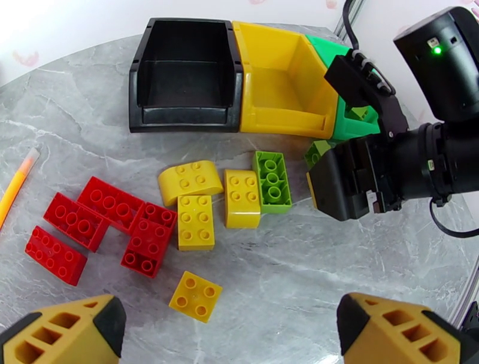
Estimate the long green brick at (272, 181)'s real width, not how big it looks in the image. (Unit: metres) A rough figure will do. 0.03 m
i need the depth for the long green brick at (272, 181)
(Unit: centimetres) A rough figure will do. 26 cm
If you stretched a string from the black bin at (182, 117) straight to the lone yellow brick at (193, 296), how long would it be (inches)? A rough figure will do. 7 in
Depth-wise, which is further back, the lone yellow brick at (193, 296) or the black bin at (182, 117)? The black bin
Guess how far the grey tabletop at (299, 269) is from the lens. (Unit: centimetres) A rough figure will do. 24 cm
